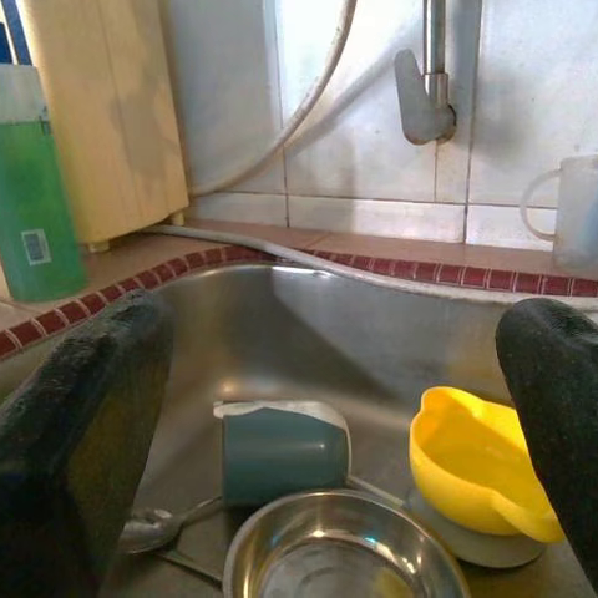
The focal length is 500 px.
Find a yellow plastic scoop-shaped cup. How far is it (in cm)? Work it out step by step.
Position in the image: (480, 462)
Edge pixels: (441, 387), (499, 536)
Apparent size = √((499 - 441)² + (536 - 387)²) = 160 px
True size ≈ 12.3 cm
Distance from the camera = focal length · true size / apparent size = 500 · 12.3 / 160 = 38.4 cm
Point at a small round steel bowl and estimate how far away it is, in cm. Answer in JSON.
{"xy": [336, 548], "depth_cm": 34.4}
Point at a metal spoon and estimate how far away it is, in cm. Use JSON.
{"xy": [162, 527], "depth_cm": 38.4}
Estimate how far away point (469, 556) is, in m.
0.34
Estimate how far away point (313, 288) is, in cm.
46.9
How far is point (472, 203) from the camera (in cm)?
46.1
